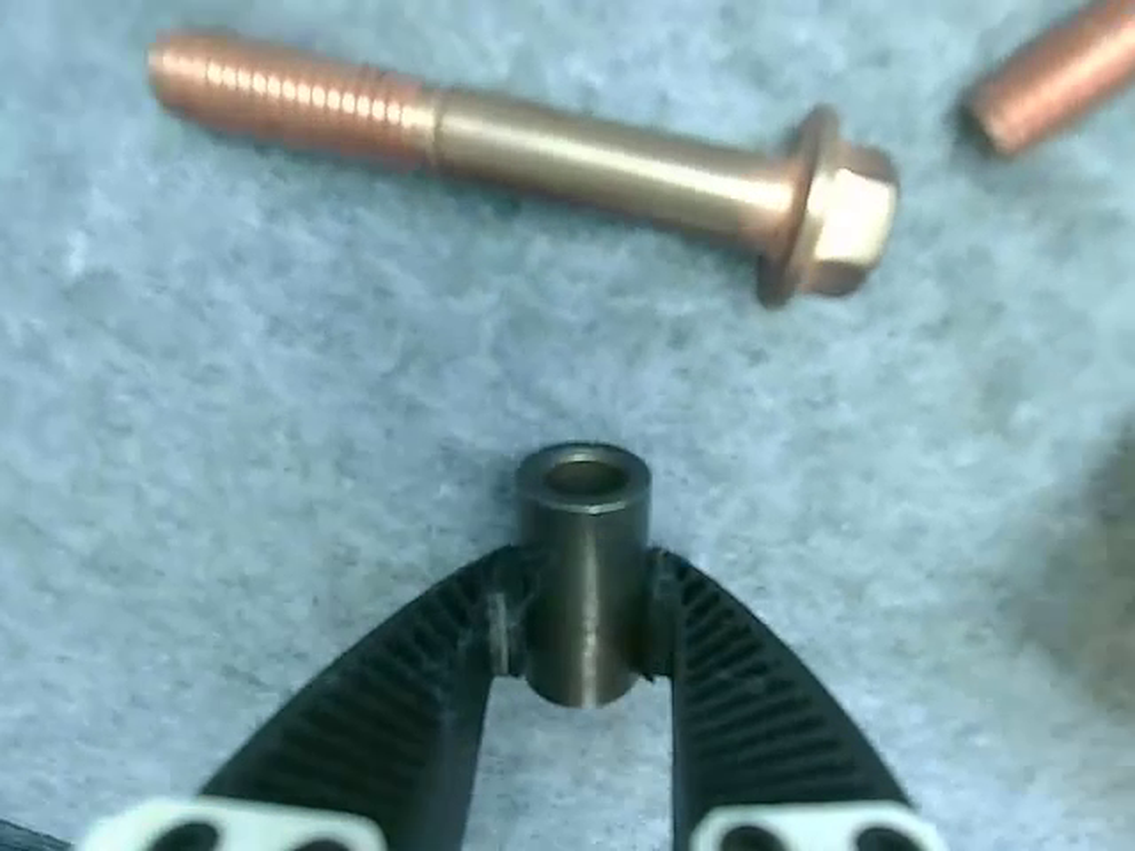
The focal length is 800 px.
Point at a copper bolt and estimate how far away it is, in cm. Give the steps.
Position in the image: (532, 151)
Endpoints: (216, 132), (892, 218)
Size in the image = √((892 - 216)² + (218 - 132)²) = 681 px
Real size ≈ 7.2 cm
Depth = focal length · real size / size in the image = 800 · 7.2 / 681 = 8.5 cm
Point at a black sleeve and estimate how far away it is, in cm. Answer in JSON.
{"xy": [584, 569], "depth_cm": 10.4}
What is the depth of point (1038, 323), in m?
0.097
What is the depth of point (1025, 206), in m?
0.089
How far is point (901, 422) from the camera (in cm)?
10.6
